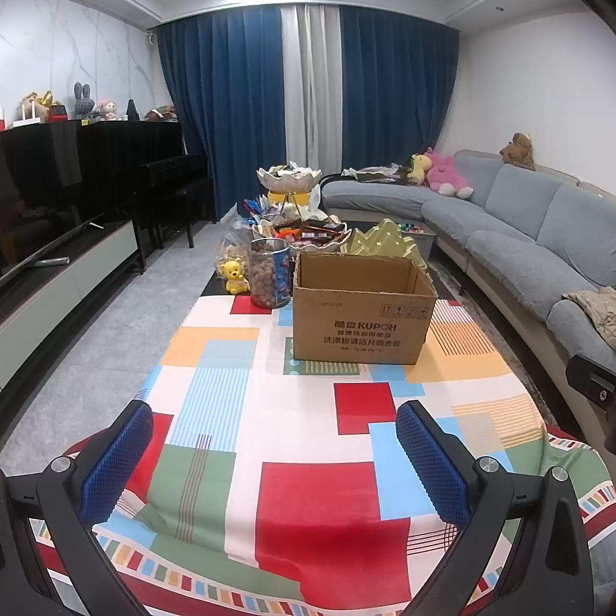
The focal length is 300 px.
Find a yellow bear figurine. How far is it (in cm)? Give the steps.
Position in the image: (231, 270)
Opposite edges: (229, 261), (239, 293)
Size in pixels = √((239 − 229)² + (293 − 261)²) = 34 px
Physical size ≈ 8.6 cm
Depth = focal length × physical size ÷ size in pixels = 300 × 8.6 ÷ 34 = 75.9 cm
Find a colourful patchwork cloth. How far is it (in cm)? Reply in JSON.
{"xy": [273, 493], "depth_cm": 32.5}
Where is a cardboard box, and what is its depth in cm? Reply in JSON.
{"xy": [359, 309], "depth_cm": 45.2}
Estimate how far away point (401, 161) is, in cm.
247.3
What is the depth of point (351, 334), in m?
0.48
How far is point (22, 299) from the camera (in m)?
0.89
